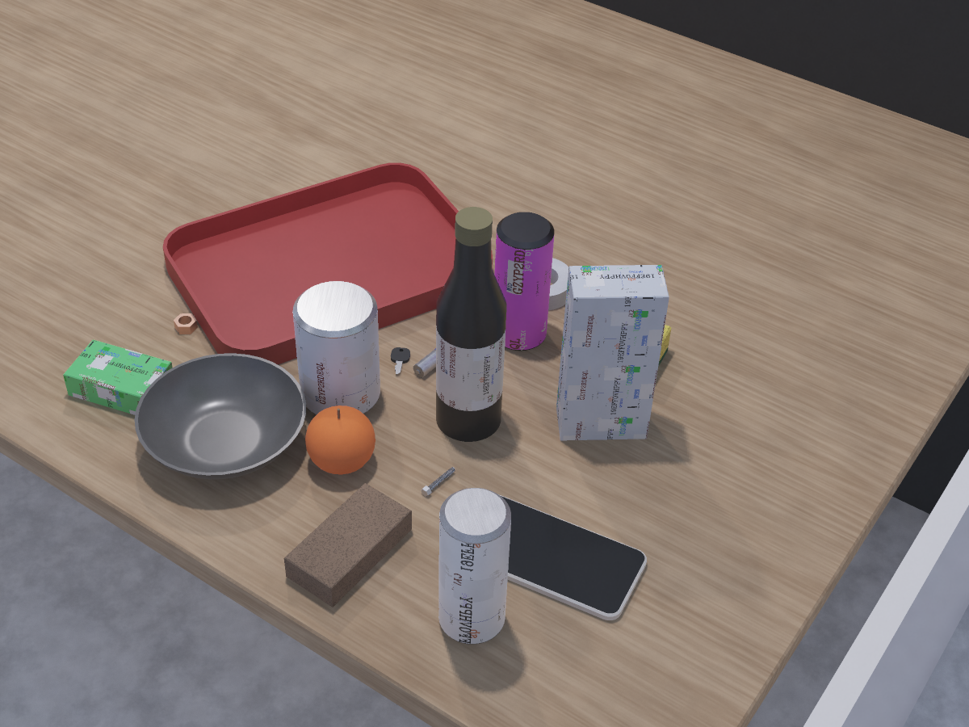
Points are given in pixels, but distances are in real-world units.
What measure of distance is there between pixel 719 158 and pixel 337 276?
1.556ft

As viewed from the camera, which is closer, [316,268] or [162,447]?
[162,447]

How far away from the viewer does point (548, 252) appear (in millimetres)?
1260

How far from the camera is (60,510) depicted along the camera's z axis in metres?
1.953

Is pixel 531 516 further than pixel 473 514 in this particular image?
Yes

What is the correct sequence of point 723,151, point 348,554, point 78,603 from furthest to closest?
point 78,603
point 723,151
point 348,554

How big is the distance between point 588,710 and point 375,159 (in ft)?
2.412

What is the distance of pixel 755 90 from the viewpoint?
168.0 centimetres

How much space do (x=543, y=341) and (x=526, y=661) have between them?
1.192 ft

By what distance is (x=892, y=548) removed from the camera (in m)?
1.945

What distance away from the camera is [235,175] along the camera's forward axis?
1.527 meters

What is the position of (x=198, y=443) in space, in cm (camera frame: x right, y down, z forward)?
(-25.5, 7.2, 123.1)

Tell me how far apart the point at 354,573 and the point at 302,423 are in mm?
158

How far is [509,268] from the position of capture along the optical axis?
126.3 centimetres

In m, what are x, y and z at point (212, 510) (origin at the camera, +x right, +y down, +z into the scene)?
(-0.232, 0.126, 1.181)

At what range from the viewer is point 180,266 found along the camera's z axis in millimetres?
1408

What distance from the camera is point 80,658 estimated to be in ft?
5.832
